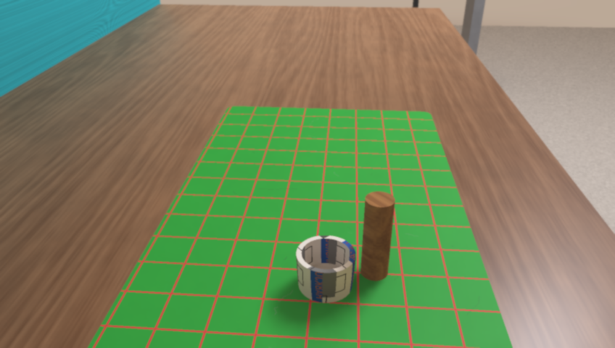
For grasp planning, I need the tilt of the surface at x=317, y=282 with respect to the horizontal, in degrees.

88°

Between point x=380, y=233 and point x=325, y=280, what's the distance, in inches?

2.2 inches

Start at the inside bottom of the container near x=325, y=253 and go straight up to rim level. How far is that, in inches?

1.0 inches

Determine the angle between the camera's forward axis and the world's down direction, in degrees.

61°

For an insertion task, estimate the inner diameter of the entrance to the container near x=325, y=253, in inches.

1.5 inches

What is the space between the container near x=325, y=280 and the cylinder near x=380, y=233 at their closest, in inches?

0.4 inches

